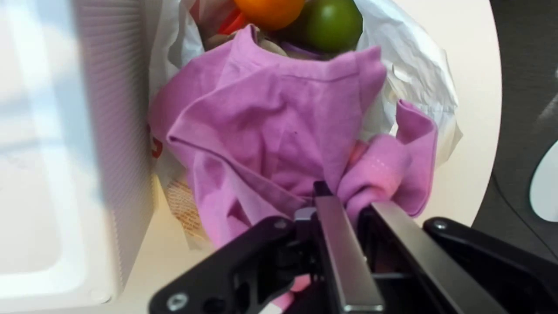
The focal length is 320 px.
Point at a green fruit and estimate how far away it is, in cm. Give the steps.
Pixel: (334, 24)
Endpoints: (298, 26), (362, 26)
Size in the image = 362 - 298 = 64 px
Real size ≈ 6.6 cm
Distance = focal length × real size / size in the image = 320 × 6.6 / 64 = 33.0 cm
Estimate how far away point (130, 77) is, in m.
0.293
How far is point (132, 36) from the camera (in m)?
0.301
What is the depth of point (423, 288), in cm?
8.7
